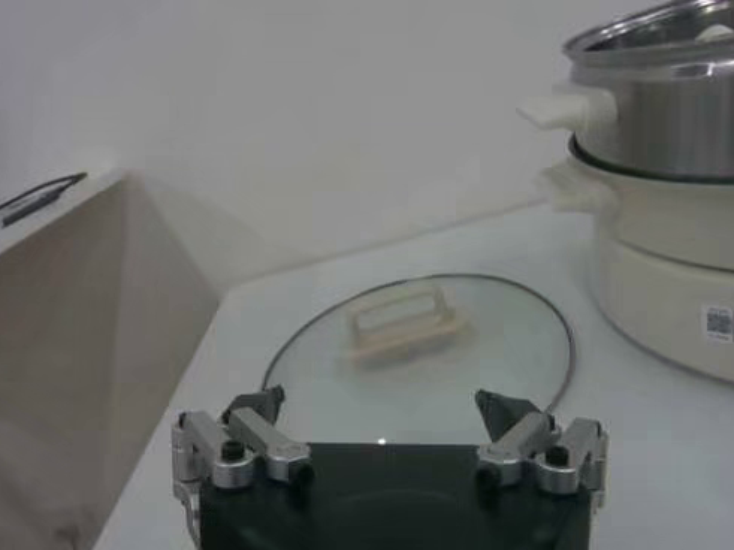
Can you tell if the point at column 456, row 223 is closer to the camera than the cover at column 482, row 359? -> no
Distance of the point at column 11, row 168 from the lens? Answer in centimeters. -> 66.0 cm
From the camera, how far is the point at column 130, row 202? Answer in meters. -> 0.680 m
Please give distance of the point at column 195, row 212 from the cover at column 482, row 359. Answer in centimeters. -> 45.6 cm
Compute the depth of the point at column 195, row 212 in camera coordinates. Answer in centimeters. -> 68.5 cm
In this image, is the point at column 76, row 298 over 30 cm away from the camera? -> yes
